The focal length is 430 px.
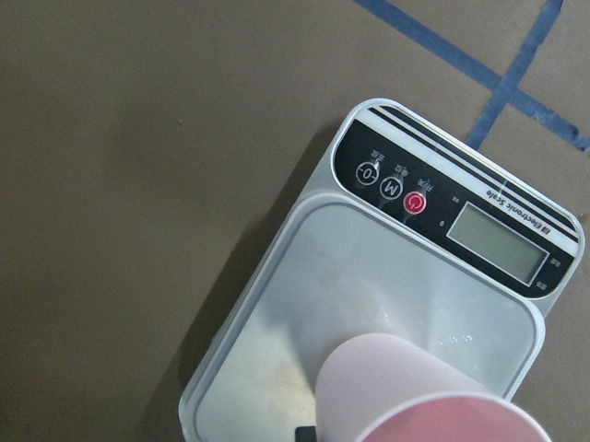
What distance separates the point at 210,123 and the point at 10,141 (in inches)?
4.16

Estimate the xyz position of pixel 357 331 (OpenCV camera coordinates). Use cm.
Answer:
(3.0, 5.3, 21.1)

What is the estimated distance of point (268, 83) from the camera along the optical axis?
0.231m

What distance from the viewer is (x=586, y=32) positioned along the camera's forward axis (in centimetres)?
24.1

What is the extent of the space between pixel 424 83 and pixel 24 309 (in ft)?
0.829

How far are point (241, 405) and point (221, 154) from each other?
130mm

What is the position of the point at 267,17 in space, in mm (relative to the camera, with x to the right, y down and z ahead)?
(-15, -110, 228)

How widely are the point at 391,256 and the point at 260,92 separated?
0.111 m

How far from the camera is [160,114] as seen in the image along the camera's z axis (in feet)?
0.752

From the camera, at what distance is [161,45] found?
0.742 ft

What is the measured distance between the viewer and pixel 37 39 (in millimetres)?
222

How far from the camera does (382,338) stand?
0.204m

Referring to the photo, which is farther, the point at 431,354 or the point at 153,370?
the point at 153,370

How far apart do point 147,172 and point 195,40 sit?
7.5 centimetres

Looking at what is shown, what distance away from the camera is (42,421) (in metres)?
0.240

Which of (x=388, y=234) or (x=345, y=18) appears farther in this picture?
(x=345, y=18)

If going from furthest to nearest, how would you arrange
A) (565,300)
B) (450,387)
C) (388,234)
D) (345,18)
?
(565,300) → (345,18) → (388,234) → (450,387)

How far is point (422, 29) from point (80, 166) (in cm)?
19.9

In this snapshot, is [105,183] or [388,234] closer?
[388,234]

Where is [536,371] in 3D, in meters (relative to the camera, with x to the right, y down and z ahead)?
(0.145, 0.089, 0.257)

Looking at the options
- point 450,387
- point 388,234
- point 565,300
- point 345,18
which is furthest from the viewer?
point 565,300

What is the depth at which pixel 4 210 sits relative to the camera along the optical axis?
0.229m

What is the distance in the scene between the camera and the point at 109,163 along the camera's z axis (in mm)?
230
